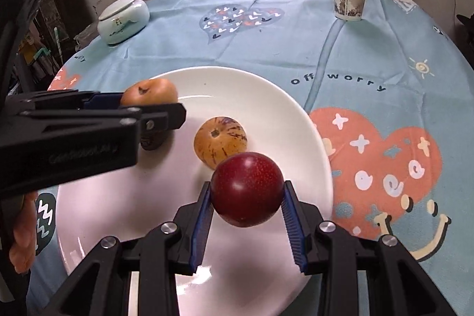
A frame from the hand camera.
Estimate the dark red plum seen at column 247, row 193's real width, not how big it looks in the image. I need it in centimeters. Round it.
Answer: Around 4 centimeters.
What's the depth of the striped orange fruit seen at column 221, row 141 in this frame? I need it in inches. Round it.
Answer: Around 6 inches.
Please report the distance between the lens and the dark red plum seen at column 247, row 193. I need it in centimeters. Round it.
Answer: Around 10 centimeters.
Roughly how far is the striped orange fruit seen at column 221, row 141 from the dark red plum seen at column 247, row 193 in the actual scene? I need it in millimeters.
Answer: Around 65 millimeters.
